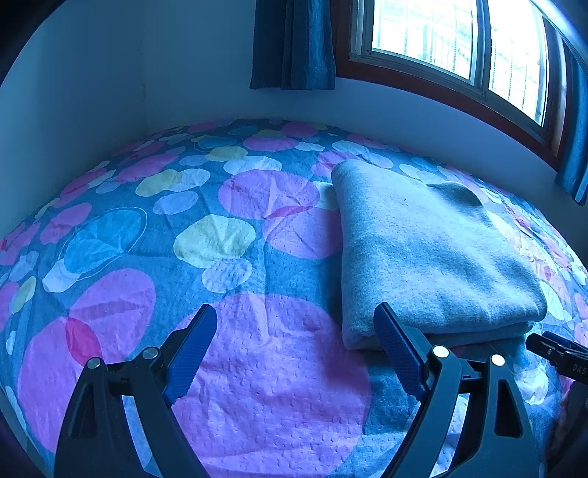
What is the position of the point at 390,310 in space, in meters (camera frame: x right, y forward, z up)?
(0.046, 0.098, -0.031)

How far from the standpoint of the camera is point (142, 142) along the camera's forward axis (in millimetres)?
636

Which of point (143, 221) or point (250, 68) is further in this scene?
point (250, 68)

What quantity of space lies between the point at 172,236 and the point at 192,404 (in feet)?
0.66

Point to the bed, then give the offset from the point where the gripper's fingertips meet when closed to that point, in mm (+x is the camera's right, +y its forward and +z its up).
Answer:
(258, 368), offset (-25, 9, -51)

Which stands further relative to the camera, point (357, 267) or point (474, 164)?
point (474, 164)

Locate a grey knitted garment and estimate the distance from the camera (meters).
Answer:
[434, 250], 0.179 meters

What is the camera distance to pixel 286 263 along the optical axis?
22.4cm

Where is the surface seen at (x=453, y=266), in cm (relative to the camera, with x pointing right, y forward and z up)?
(14.8, 17.1, -1.9)

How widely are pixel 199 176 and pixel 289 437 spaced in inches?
16.51

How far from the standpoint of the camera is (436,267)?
168mm

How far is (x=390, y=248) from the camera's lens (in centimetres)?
17.1

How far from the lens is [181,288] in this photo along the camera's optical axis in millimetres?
190

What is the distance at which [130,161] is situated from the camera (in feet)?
1.59

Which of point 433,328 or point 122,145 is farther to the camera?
point 122,145

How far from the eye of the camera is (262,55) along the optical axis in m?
0.48

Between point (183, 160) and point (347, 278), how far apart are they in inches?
18.41

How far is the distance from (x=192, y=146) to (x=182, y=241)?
412 mm

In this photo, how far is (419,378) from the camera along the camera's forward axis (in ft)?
0.20

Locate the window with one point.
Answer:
(460, 43)
